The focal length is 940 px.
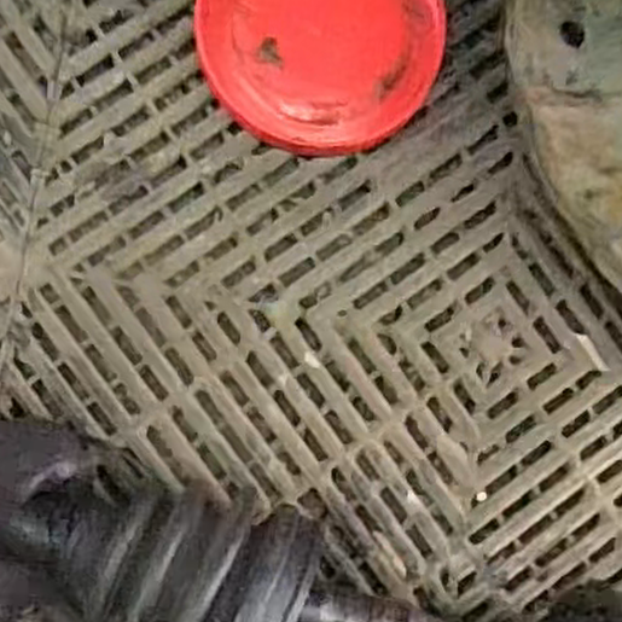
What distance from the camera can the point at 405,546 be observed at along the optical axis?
0.393 m

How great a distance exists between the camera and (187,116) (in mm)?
404

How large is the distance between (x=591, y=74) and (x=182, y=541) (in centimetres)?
21.5

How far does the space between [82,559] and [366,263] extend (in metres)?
0.171

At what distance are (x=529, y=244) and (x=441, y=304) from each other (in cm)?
4.8

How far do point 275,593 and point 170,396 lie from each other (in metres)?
0.114

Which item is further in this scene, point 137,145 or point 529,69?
point 137,145

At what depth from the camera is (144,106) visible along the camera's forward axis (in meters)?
0.402

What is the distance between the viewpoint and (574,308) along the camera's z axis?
0.413m

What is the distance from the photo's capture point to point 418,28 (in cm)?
40.9

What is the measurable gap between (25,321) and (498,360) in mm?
199

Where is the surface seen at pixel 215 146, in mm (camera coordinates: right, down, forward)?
(-40, -69, 406)

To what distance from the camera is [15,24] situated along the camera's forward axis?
15.63 inches

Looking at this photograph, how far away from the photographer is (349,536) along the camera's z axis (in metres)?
0.393

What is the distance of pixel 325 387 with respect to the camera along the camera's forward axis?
398mm

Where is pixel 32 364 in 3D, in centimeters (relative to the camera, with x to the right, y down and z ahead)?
(-11.4, 2.2, 38.6)

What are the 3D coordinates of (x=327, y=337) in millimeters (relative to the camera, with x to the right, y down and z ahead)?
(7, 11, 403)

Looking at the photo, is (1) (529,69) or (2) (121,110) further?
(2) (121,110)

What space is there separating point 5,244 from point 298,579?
186 millimetres

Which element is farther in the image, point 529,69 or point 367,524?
point 367,524

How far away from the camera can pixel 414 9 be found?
40.9 centimetres
